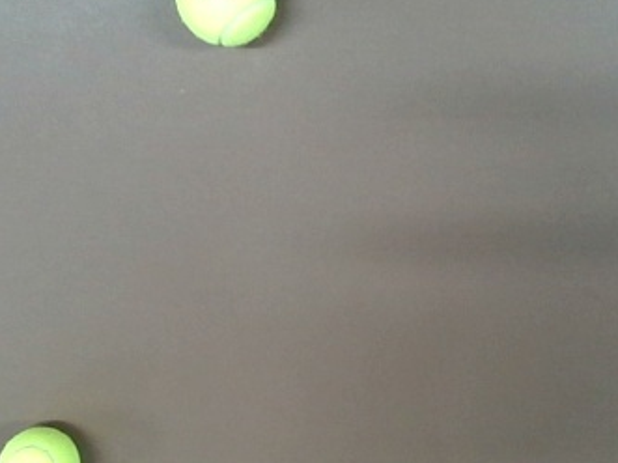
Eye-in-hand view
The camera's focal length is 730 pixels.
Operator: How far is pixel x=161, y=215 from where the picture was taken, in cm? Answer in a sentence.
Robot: Pixel x=161, y=215 sits about 58.7 cm away.
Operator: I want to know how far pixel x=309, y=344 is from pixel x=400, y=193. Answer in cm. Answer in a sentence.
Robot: The distance is about 15.1 cm.
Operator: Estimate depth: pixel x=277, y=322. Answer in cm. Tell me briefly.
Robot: About 61.1 cm.
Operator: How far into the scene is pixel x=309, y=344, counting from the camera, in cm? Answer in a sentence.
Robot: I'd say 61.7 cm.
